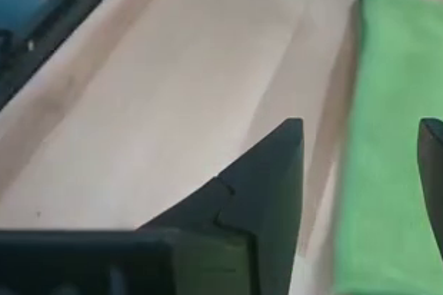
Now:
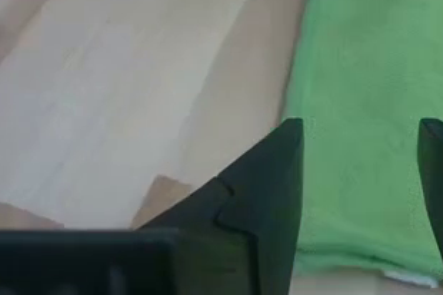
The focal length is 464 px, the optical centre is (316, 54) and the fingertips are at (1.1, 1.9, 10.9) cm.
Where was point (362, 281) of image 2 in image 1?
out of view
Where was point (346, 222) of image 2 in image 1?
[396, 270]
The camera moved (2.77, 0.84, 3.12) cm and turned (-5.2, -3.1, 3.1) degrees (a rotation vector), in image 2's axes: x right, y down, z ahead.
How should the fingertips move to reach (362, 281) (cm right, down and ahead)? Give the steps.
Match in image 1: out of view, so can't triangulate
Estimated depth ≈ 17.1 cm
Right of the camera = (x − centre x) × depth / focal length = (362 − 316) × 17.1 / 464 = 1.7 cm
Down from the camera = (y − centre y) × depth / focal length = (281 − 54) × 17.1 / 464 = 8.4 cm
From the fingertips = (right, down, depth) − fingertips = (1.7, 8.4, 17.1) − (1.1, 1.9, 10.9) = (0.6, 6.5, 6.2) cm
Between the fingers? no
